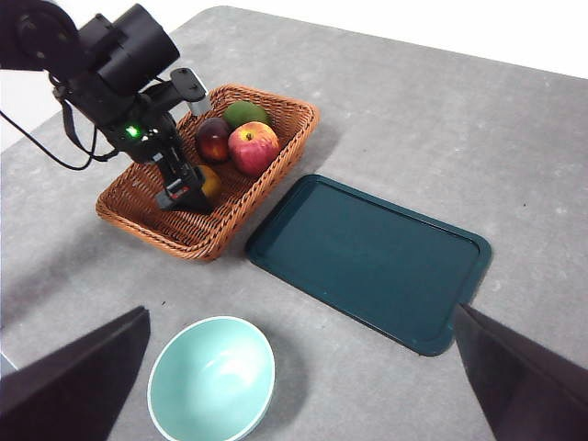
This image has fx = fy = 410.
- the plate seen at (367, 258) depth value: 19.6 inches
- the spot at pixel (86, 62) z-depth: 14.9 inches
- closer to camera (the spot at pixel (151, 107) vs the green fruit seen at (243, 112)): The spot at pixel (151, 107)
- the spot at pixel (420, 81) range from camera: 27.4 inches
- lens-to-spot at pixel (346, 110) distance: 26.6 inches
